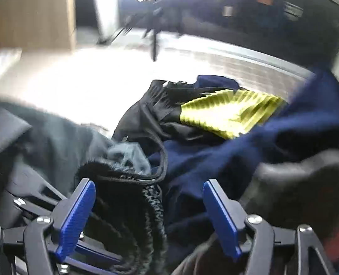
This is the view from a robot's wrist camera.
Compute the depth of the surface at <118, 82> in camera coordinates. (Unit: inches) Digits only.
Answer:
18.9
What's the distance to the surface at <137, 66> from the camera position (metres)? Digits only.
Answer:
0.527
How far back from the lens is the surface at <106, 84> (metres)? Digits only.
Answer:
0.473
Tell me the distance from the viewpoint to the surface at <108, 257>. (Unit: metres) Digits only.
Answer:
0.127
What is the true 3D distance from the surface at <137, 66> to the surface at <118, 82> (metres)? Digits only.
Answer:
0.086
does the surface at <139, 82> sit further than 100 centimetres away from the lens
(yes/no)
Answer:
no
